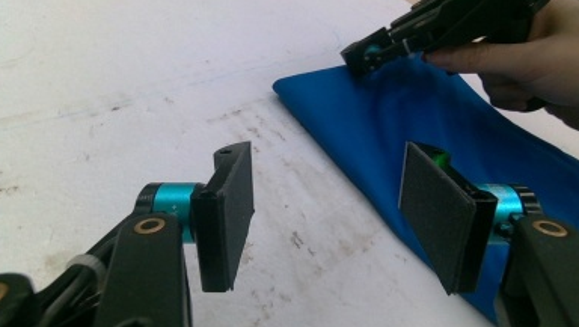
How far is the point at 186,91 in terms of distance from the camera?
0.758ft

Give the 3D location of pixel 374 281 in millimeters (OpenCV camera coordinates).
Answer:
(44, 60, 166)

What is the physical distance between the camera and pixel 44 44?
0.232 metres

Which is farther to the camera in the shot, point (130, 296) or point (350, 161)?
point (350, 161)

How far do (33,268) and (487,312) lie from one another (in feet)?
0.698

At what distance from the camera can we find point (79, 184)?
0.167m

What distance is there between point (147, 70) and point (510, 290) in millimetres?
245

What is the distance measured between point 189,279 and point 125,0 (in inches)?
10.45

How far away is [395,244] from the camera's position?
184mm

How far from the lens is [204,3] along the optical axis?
1.057 ft

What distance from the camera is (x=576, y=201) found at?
23.6 centimetres

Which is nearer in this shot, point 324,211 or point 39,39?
point 324,211

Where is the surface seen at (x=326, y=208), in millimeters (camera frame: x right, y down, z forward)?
(22, 26, 190)

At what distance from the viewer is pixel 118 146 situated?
0.616 ft

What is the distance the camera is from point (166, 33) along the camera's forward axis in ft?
0.898

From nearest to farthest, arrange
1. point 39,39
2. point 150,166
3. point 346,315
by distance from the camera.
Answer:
point 346,315 → point 150,166 → point 39,39

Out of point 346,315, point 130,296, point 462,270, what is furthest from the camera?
point 346,315

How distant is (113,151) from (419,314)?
0.603ft

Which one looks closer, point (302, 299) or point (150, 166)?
point (302, 299)

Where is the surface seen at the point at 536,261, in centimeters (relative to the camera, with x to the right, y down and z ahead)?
(4.6, 1.8, 6.0)

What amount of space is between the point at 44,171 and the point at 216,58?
147mm

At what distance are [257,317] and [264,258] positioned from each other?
0.028 meters

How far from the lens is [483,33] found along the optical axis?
0.201 m
